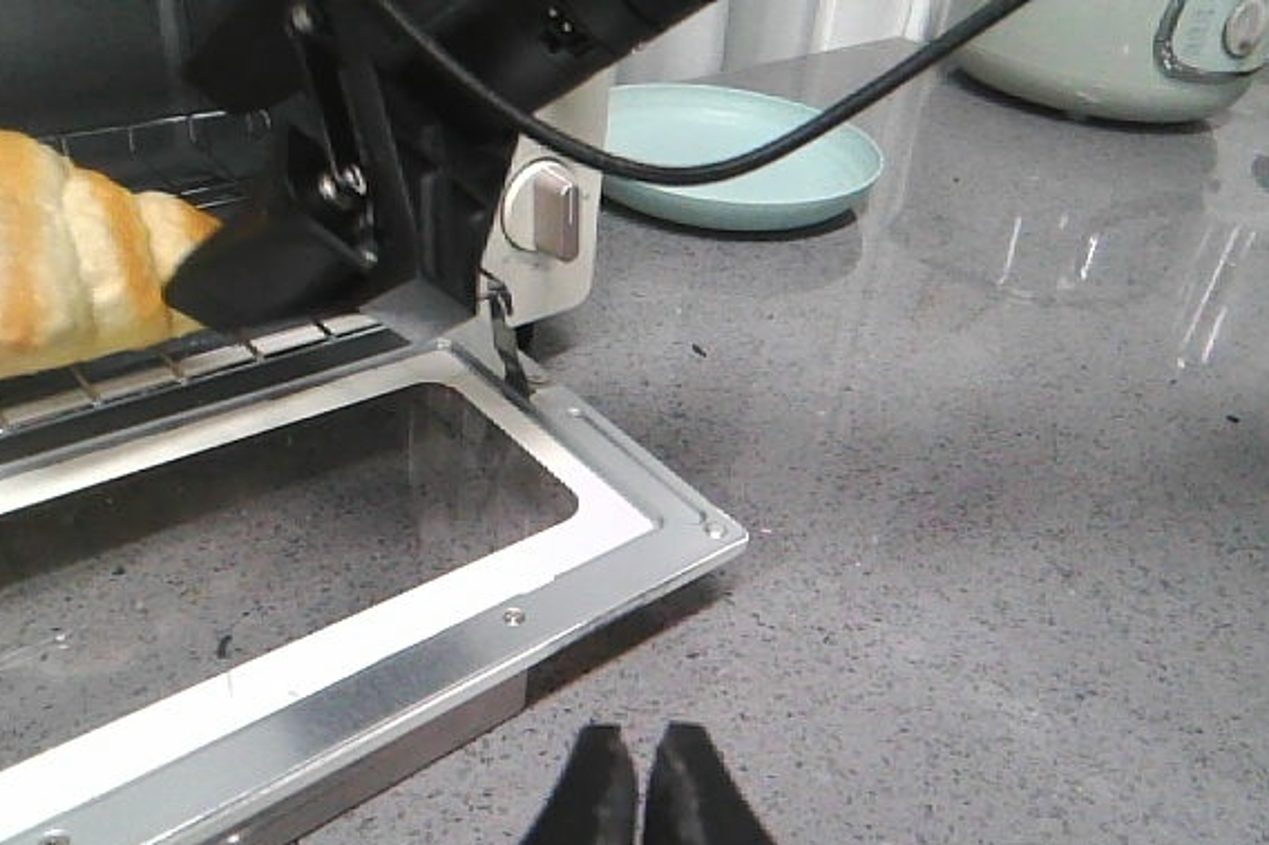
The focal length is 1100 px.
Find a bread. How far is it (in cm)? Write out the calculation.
Pixel: (32, 244)
Opposite edges: (75, 164), (75, 363)
Apparent span = 363 - 164 = 199 px
Physical span ≈ 5.4 cm
Distance = focal length × physical span / apparent span = 1100 × 5.4 / 199 = 29.8 cm
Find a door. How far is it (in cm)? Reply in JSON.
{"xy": [378, 649], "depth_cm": 29.1}
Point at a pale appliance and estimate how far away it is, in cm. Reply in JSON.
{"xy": [1093, 50], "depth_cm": 77.8}
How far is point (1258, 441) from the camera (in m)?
0.48
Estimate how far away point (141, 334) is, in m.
0.31
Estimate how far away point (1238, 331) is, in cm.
56.6
